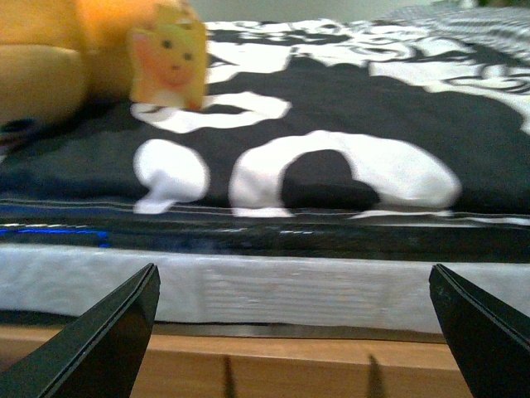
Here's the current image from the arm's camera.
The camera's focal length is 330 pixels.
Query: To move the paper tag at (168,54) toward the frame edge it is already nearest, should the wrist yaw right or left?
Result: right
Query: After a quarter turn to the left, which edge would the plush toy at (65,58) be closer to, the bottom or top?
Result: bottom
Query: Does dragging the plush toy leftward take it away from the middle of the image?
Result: yes
